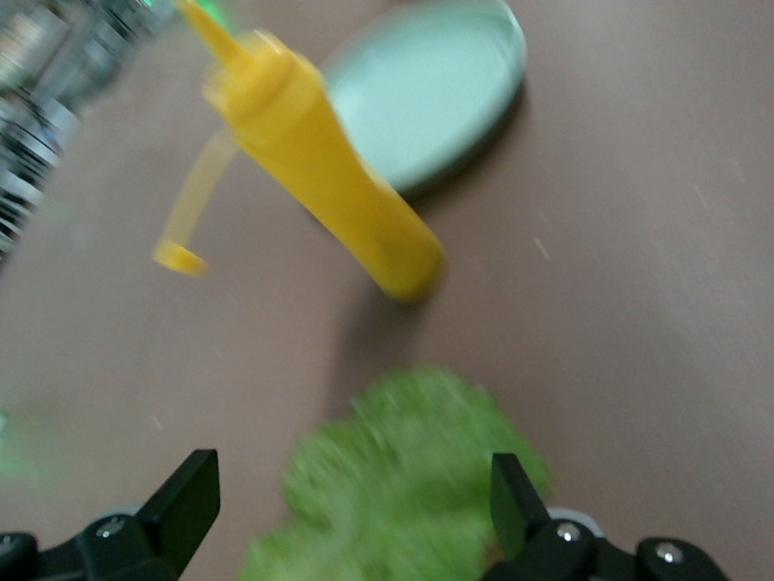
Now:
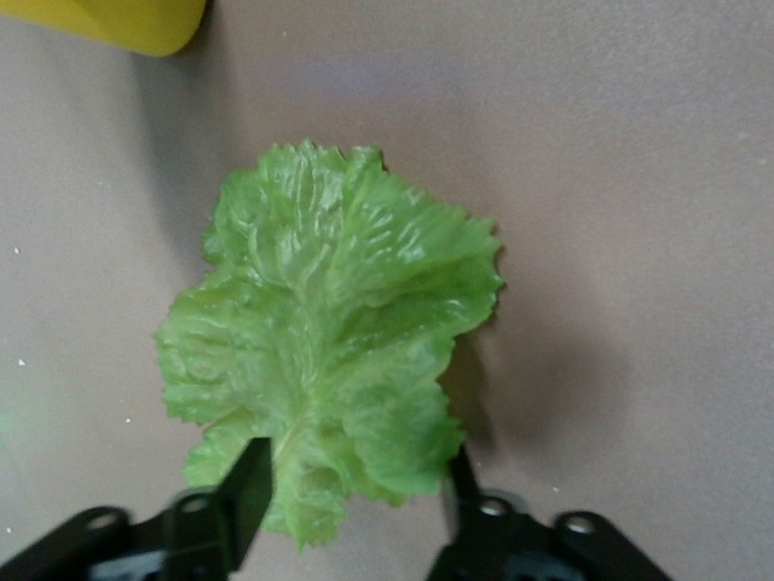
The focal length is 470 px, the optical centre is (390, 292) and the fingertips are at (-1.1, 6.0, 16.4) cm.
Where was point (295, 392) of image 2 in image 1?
[365, 521]
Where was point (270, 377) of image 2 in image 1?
[356, 501]
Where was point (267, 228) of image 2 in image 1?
[402, 405]
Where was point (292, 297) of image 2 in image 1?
[396, 455]
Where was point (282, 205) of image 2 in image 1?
[417, 396]
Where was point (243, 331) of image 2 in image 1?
[353, 465]
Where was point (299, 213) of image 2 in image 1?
[426, 405]
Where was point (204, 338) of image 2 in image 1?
[328, 456]
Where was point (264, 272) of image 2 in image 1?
[385, 432]
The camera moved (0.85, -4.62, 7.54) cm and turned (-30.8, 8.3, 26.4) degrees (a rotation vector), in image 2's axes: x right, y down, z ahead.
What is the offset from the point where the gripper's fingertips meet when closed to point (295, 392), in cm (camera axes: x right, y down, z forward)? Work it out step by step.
In image 1: (365, 521)
Lens distortion: small
Without the rotation = (365, 521) rotated by (30.8, -8.3, -26.4) degrees = (343, 264)
Parallax in y = 264 - 392 = -128 px
Pixels from centre = 264 - 292 = -28 px
Depth = (focal length · move down - pixels from centre · move ahead) / parallax = (470 · (-4.62) - (-28) · 7.54) / (-128) = (-2171.4 - (-211.12)) / (-128) = -1960.28 / (-128) = 15.3 cm
Right of the camera = (x - centre x) · depth / focal length = (295 - 390) · 15.3 / 470 = -3.1 cm
Down from the camera = (y - centre y) · depth / focal length = (392 - 292) · 15.3 / 470 = 3.3 cm
Offset = (right, down, depth) - fingertips = (-3.1, 3.3, 15.3) - (-1.1, 6.0, 16.4) = (-2.0, -2.7, -1.1) cm
Between the fingers? no
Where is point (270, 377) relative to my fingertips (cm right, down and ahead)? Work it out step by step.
In image 1: (356, 501)
Lens distortion: small
Without the rotation = (356, 501) rotated by (30.8, -8.3, -26.4) degrees = (327, 253)
Parallax in y = 253 - 377 = -124 px
Pixels from centre = 253 - 292 = -39 px
Depth = (focal length · move down - pixels from centre · move ahead) / parallax = (470 · (-4.62) - (-39) · 7.54) / (-124) = (-2171.4 - (-294.06)) / (-124) = -1877.34 / (-124) = 15.1 cm
Right of the camera = (x - centre x) · depth / focal length = (270 - 390) · 15.1 / 470 = -3.9 cm
Down from the camera = (y - centre y) · depth / focal length = (377 - 292) · 15.1 / 470 = 2.7 cm
Offset = (right, down, depth) - fingertips = (-3.9, 2.7, 15.1) - (-1.1, 6.0, 16.4) = (-2.8, -3.3, -1.3) cm
Between the fingers? no
